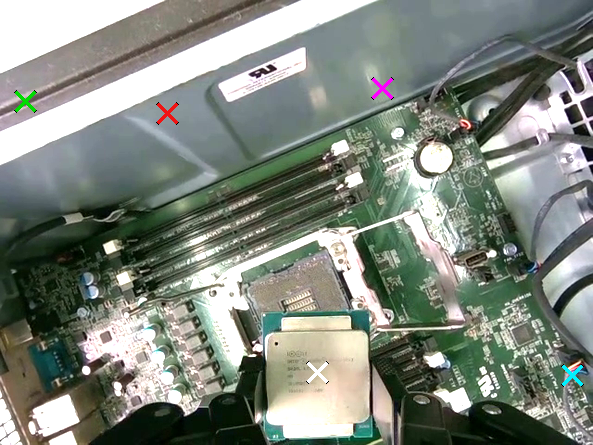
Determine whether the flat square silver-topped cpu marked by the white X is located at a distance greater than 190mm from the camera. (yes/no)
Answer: No
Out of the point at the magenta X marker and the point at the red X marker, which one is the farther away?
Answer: point at the magenta X marker
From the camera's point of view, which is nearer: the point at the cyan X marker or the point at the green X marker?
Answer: point at the green X marker
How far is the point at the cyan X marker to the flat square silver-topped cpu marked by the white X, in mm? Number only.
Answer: 184
